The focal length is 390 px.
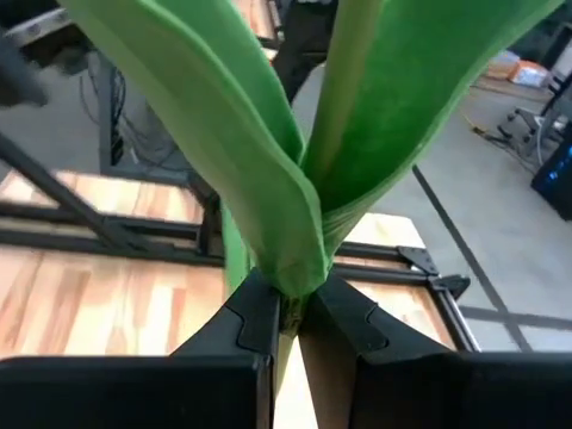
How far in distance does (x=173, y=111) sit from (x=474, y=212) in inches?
113.72

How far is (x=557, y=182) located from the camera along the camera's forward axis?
303.0 cm

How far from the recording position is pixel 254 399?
0.04 meters

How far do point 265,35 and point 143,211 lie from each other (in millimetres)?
1188

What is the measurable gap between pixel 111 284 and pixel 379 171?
0.51m

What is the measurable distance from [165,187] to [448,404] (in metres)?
0.70

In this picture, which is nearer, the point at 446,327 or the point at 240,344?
the point at 240,344

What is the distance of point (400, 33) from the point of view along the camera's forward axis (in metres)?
0.07

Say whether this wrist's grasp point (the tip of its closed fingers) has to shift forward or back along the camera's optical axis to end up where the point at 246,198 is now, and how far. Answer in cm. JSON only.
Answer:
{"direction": "back", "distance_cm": 2.7}

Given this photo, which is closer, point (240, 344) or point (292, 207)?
point (240, 344)

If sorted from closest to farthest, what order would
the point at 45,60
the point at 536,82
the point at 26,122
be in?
the point at 45,60
the point at 26,122
the point at 536,82

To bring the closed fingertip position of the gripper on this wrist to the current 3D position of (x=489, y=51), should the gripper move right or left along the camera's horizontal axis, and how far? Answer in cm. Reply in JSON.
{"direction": "right", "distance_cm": 3.8}

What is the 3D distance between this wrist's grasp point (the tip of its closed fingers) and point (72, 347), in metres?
0.43

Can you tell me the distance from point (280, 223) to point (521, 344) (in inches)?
84.57

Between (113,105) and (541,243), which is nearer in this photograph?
(113,105)

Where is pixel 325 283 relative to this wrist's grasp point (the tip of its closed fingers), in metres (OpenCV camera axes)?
(0.006, -0.002, -0.022)

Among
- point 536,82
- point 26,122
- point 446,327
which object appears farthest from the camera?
point 536,82

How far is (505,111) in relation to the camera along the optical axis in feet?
14.73

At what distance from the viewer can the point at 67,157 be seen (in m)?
1.94

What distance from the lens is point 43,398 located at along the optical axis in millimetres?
33

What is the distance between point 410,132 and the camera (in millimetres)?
86

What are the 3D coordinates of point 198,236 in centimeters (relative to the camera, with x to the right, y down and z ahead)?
(-13.5, 3.4, 58.8)

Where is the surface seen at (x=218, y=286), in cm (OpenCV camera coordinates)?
(-9.9, 10.5, 56.0)

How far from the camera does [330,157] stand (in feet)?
0.29

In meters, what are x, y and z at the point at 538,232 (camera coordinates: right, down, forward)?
(1.660, 0.122, 2.671)

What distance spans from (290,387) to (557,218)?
309.1cm

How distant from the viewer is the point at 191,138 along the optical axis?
0.08 metres
